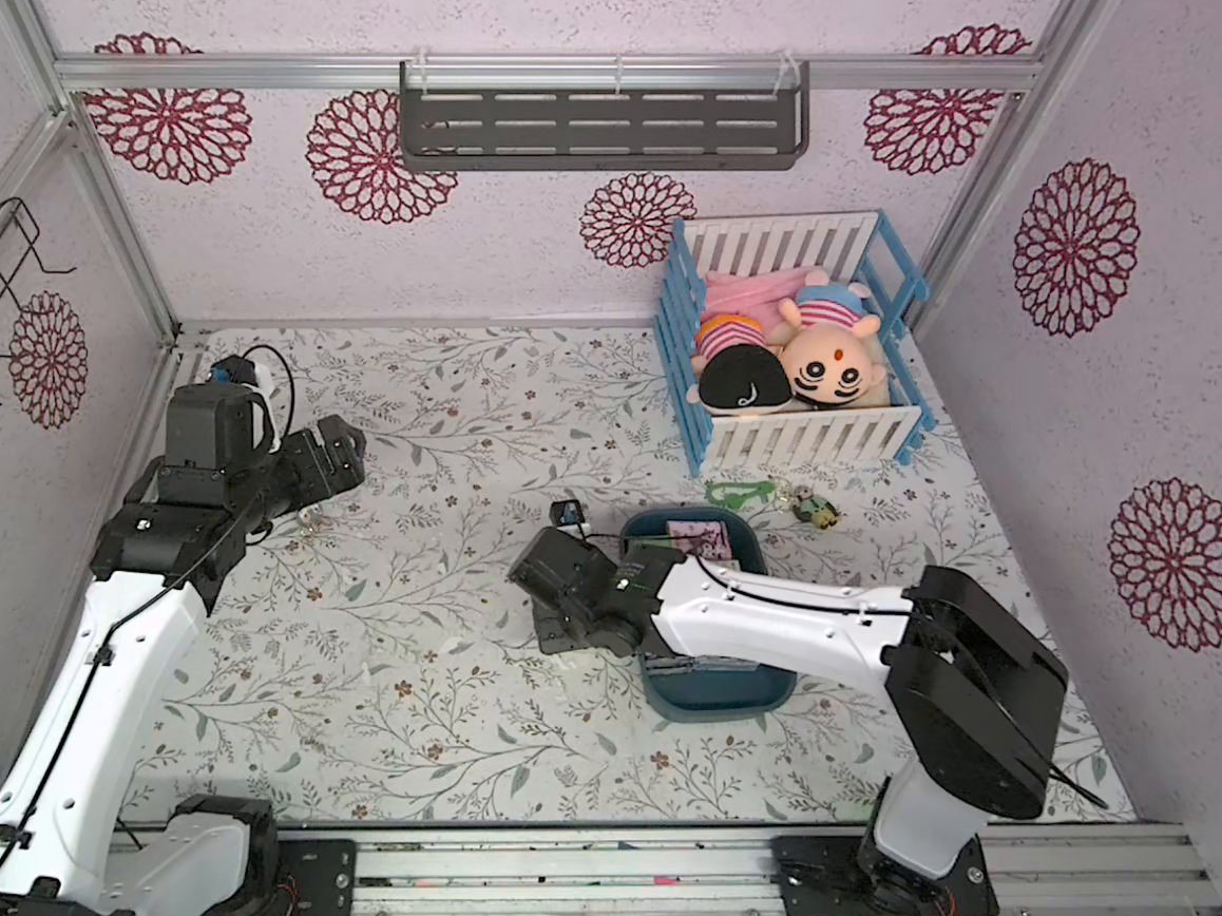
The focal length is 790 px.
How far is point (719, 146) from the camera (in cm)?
96.0
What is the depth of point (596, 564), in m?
0.684
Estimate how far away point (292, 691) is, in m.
0.878
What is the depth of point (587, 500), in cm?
104.0
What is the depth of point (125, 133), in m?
1.026
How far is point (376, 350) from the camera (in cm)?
121.5
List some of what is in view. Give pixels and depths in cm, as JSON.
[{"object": "sloth figure keychain", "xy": [818, 511], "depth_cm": 100.9}, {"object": "black-haired plush doll", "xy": [741, 374], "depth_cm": 101.6}, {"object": "blue white toy crib", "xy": [864, 247], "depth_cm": 112.6}, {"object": "pink plush doll", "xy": [745, 305], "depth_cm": 113.9}, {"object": "peach face plush doll", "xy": [825, 334], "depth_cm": 104.2}]
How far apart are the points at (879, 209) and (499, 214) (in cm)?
53.7
